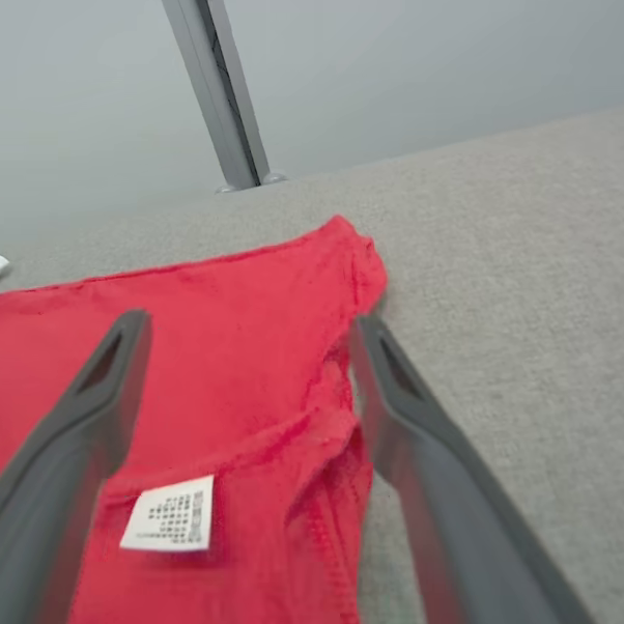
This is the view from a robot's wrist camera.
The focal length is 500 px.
Would the horizontal pixel coordinate of the centre be smaller than that of the label located at (170, 514)?
(A) no
(B) yes
Answer: A
Which side of the photo is the label located at (170, 514) on, left or right?
(A) left
(B) right
Answer: A
